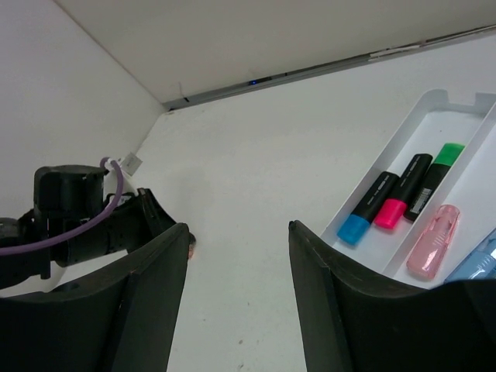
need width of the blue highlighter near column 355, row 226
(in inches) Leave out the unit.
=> 1.0
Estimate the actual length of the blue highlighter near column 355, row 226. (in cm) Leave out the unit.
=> 10.5
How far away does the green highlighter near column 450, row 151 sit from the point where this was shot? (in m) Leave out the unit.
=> 0.350
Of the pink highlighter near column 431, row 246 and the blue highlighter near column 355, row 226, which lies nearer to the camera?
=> pink highlighter
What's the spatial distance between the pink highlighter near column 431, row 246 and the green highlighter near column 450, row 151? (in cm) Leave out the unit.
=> 11.9
